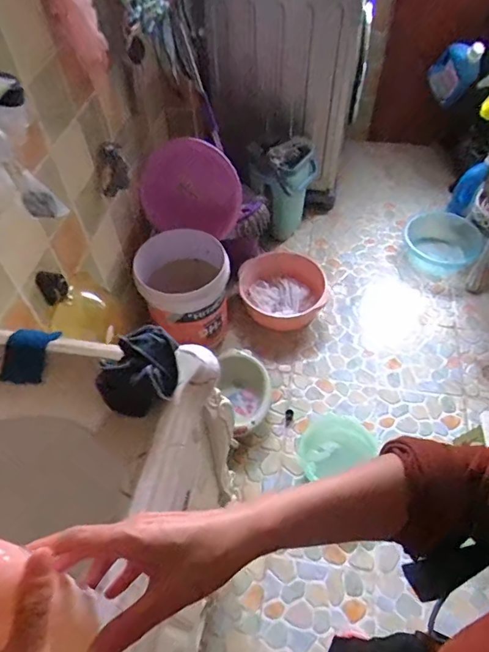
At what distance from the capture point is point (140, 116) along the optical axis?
4.791ft

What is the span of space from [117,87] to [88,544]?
1381 mm

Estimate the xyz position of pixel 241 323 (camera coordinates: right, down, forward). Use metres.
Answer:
(-0.012, -0.010, 1.655)

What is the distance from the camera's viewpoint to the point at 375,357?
1733 mm

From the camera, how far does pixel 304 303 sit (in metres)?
1.80

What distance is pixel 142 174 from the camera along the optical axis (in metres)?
1.66

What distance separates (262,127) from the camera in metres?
1.78

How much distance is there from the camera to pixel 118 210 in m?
1.44

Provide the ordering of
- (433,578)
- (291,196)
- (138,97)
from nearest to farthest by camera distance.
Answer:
(433,578) → (138,97) → (291,196)

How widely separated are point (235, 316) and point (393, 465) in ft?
4.25

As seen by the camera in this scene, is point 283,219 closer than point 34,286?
No

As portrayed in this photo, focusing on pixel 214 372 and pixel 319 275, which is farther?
pixel 319 275

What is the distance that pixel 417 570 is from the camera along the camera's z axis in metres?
0.38

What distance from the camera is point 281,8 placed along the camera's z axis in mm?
1417

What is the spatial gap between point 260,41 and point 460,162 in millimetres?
1557

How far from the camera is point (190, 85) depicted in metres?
1.42

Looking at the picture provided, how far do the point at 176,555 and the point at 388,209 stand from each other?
2.15m

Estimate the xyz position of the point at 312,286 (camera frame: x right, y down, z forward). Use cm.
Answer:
(26.5, -15.3, 180.3)

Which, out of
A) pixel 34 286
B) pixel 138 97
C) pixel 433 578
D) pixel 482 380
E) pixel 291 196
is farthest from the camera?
pixel 291 196

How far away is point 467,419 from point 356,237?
89.6cm

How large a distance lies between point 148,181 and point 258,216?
1.387 feet

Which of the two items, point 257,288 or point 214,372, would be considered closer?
point 214,372

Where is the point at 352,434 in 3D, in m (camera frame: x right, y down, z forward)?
(0.348, 0.348, 1.490)
